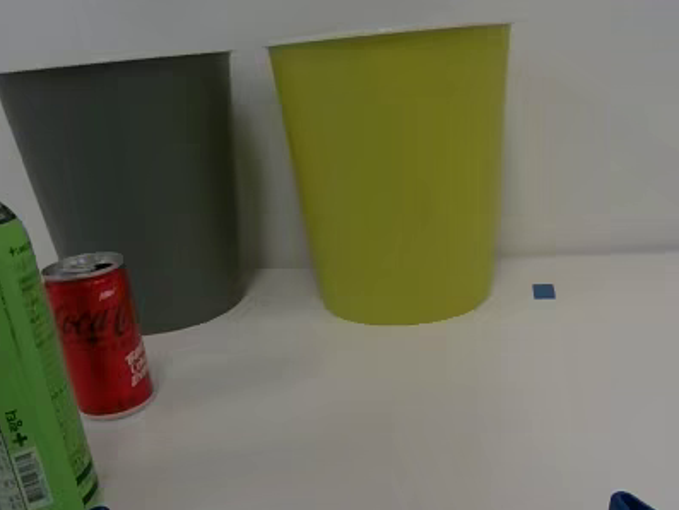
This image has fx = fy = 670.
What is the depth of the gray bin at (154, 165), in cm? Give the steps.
Real span ≈ 16.3 cm
Opposite edges: (40, 205), (232, 189)
Span in pixels = √((232 − 40)² + (205 − 189)²) = 193 px
Distance = focal length × real span / span in pixels = 670 × 16.3 / 193 = 56.6 cm
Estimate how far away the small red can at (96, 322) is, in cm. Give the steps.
Real span ≈ 11.1 cm
Opposite edges: (79, 256), (122, 415)
Span in pixels = √((122 − 79)² + (415 − 256)²) = 165 px
Distance = focal length × real span / span in pixels = 670 × 11.1 / 165 = 45.1 cm
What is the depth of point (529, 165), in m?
0.67
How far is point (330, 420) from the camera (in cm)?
43.6
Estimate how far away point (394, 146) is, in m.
0.50
